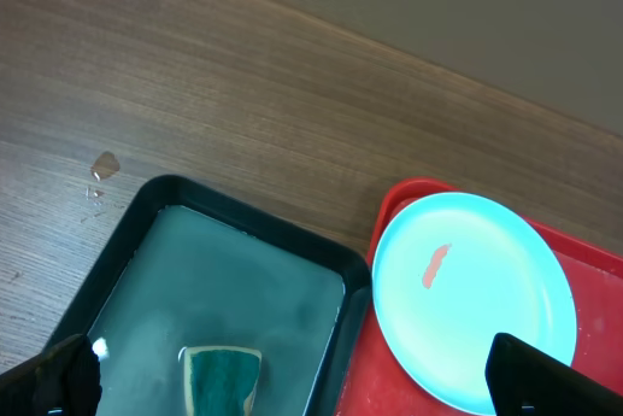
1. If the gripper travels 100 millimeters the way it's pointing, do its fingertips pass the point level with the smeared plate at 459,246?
no
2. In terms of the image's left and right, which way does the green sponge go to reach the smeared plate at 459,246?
right
